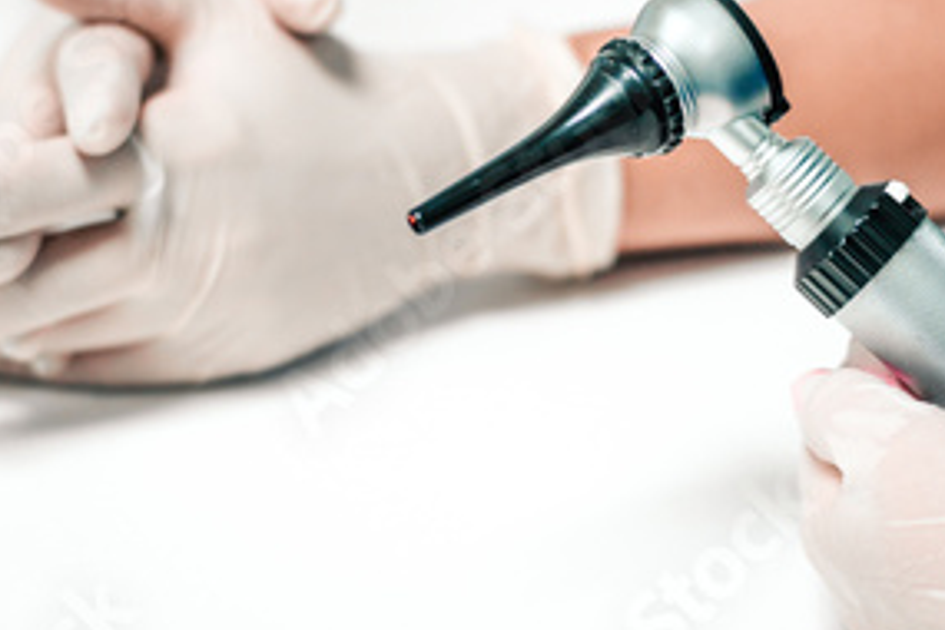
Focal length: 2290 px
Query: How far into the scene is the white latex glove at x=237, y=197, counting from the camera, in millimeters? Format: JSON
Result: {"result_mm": 522}
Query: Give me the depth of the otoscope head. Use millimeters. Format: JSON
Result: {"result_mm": 429}
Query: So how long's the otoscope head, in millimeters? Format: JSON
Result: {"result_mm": 74}
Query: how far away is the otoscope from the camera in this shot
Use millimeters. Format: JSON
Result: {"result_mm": 435}
